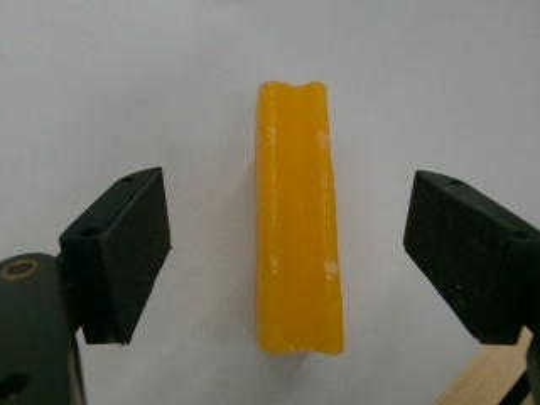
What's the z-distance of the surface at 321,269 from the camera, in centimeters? Estimated at 12.8 centimetres.
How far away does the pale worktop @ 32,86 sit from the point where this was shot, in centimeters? Looks like 21.9 centimetres.
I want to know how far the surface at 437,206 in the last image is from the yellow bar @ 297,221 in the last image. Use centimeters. ~5.1 centimetres
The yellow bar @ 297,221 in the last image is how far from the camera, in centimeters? Estimated at 13.3 centimetres.
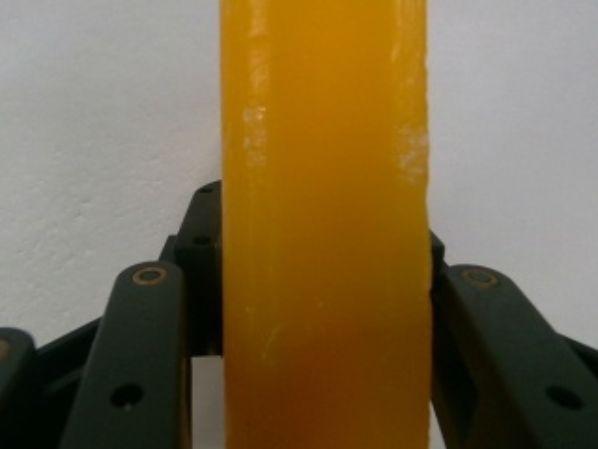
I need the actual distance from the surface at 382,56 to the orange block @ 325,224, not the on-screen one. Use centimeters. Around 3.1 centimetres.
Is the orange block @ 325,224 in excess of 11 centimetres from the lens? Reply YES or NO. NO
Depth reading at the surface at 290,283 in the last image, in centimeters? Looks like 7.1 centimetres.
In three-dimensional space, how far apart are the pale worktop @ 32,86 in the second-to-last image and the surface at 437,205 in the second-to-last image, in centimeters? approx 23.6 centimetres
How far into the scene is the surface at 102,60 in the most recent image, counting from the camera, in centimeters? Around 11.5 centimetres.
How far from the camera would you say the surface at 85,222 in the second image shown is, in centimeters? The camera is 11.4 centimetres from the surface at 85,222 in the second image shown.
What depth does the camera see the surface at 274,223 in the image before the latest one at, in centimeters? Close to 13.3 centimetres.
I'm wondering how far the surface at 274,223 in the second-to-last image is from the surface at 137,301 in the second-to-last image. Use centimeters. Estimated: 6.0 centimetres.
